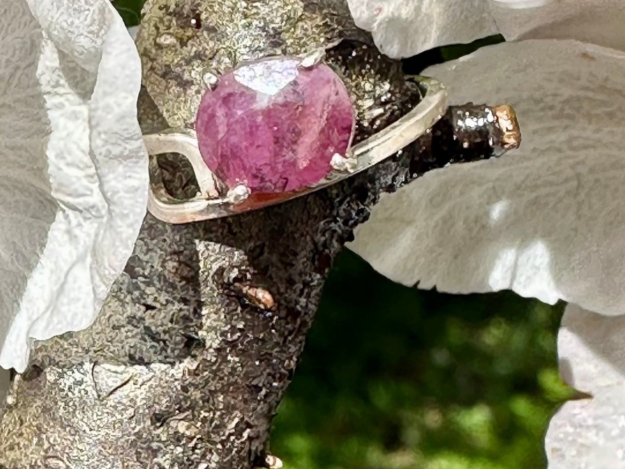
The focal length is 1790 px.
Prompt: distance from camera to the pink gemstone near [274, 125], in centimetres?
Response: I'd say 9.9 cm.

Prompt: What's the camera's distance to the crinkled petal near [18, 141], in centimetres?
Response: Close to 10.4 cm.

